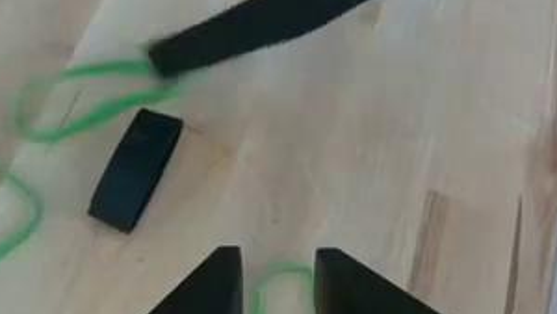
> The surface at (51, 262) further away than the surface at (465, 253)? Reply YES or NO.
NO.
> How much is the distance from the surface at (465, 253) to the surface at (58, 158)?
~0.183 m.
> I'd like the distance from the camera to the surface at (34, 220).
~0.242 m.
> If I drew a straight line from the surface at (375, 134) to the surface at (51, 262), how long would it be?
~0.157 m.
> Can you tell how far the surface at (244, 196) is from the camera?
~0.265 m.
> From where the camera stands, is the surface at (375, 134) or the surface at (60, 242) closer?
The surface at (60, 242).
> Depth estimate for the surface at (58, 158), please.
~0.255 m.
